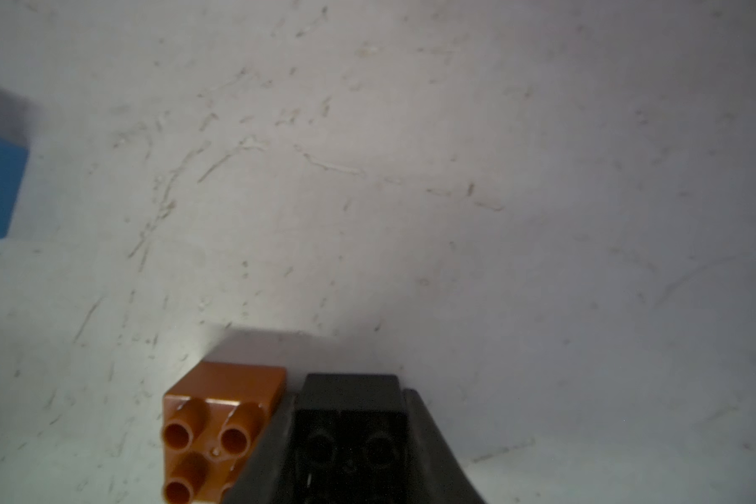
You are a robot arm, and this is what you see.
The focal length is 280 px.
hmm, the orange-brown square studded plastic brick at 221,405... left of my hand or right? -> Left
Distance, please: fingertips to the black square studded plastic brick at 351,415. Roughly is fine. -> 2 centimeters
